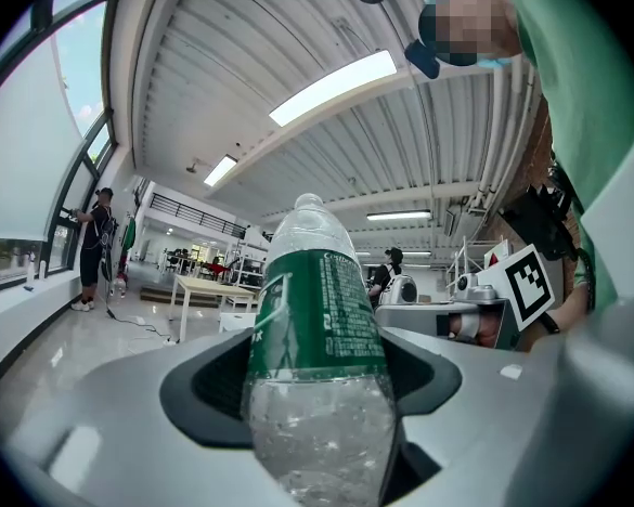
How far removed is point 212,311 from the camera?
3167mm

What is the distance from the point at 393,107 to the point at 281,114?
116.4 cm

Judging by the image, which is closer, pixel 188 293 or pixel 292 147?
pixel 188 293

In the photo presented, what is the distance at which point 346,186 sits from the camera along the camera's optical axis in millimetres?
2917

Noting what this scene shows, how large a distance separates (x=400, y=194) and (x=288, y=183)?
2.124m

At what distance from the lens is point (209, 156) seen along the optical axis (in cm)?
236.0

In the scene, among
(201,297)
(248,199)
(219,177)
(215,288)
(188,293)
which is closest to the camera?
(188,293)

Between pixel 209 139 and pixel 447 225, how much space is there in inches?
189.65

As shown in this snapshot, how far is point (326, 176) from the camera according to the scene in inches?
105.96

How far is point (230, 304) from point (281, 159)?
3.905 meters

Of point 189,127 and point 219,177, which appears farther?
point 219,177

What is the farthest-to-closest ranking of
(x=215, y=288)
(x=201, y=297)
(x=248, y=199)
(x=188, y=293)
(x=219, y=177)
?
(x=248, y=199)
(x=201, y=297)
(x=219, y=177)
(x=215, y=288)
(x=188, y=293)

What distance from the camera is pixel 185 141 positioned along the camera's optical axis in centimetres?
193.3

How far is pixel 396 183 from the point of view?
2.556 m

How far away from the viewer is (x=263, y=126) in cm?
174.7

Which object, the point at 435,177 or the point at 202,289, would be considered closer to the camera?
the point at 202,289

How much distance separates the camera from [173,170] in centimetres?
277.3

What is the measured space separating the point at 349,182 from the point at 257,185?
196.5cm

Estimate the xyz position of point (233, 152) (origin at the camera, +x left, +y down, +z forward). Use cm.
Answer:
(136.7, -167.1, 225.6)

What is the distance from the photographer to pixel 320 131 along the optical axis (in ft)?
5.817

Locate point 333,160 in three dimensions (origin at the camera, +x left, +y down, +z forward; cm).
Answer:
(-25.1, -141.0, 228.4)

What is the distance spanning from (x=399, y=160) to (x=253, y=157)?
2.137 metres

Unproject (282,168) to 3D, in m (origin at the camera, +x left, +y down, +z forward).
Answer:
(0.602, -1.489, 2.630)
